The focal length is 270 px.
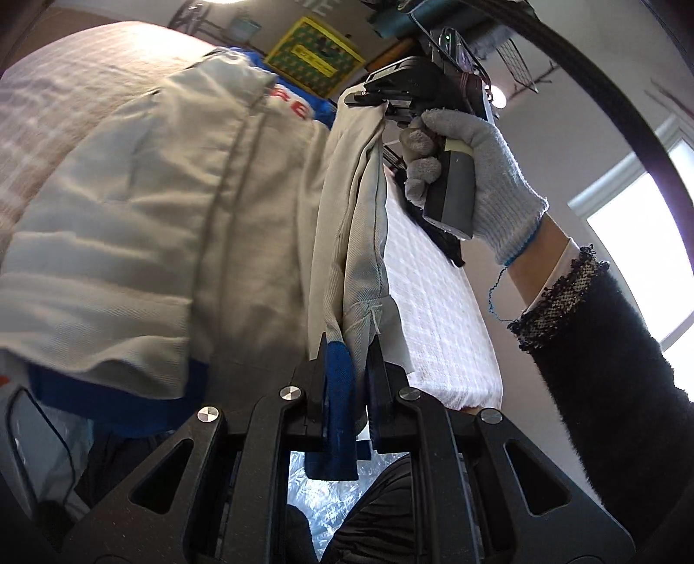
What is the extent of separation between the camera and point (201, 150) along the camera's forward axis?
8.26 inches

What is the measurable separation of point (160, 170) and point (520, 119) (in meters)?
2.163

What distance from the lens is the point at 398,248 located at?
44.8 centimetres

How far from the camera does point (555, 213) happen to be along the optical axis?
1.097 metres

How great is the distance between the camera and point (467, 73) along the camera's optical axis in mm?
155

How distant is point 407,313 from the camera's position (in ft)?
1.190

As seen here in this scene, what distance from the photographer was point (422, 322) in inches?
15.18

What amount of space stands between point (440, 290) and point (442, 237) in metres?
0.234

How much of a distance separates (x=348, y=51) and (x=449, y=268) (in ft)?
3.228

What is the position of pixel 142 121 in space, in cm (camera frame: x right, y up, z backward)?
(-18.6, 14.1, -16.0)

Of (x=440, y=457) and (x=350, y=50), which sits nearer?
(x=440, y=457)

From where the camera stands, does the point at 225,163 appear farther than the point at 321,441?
Yes

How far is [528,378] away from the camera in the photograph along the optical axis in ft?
3.154

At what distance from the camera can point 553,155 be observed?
1.166 meters

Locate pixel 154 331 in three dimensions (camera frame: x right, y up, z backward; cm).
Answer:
(-11.2, -3.3, -12.5)

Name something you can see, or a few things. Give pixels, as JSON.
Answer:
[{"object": "dark sleeve", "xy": [607, 369]}, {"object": "blue hem band", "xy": [338, 382]}, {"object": "lifted fabric", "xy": [351, 195]}]

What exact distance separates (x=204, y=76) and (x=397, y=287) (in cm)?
41.2

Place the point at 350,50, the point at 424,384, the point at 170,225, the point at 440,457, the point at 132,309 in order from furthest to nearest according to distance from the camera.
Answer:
the point at 350,50, the point at 424,384, the point at 170,225, the point at 132,309, the point at 440,457
